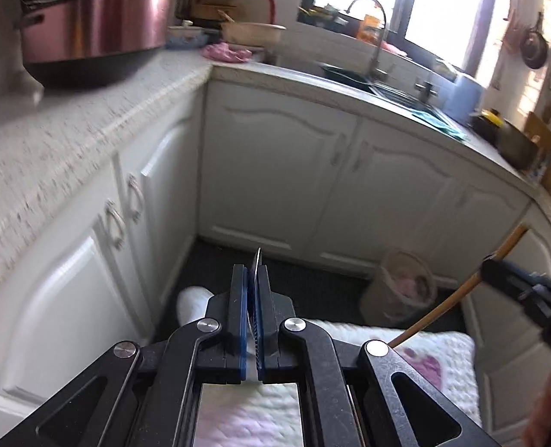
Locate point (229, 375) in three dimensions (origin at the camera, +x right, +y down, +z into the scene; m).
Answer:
(-0.012, 0.045, 0.068)

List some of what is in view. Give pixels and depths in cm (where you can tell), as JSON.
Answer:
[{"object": "pink rice cooker", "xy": [95, 41], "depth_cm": 28.1}, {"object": "quilted mat", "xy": [432, 345], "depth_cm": 42.8}, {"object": "speckled counter", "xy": [48, 153], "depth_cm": 20.7}, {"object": "metal spoon", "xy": [258, 263]}, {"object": "chopstick", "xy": [462, 295]}]

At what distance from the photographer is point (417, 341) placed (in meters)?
0.431

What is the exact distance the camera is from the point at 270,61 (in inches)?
37.68

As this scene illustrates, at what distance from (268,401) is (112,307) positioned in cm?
33.5

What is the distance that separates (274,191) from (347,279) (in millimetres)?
559

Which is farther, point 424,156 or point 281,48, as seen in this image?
point 281,48

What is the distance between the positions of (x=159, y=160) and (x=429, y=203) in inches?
34.67

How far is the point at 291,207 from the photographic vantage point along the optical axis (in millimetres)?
937

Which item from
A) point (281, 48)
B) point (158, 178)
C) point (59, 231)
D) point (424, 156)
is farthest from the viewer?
point (281, 48)

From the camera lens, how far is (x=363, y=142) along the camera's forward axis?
736 millimetres

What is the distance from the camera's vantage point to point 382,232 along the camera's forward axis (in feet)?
3.189

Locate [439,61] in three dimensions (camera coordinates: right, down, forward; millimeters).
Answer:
(894, -821, 1008)

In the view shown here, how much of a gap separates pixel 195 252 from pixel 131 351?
1035 mm

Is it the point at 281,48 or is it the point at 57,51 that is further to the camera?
the point at 281,48

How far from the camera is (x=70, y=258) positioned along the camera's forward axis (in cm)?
27.5

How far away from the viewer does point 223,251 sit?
111.1 cm

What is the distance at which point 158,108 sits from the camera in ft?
1.272
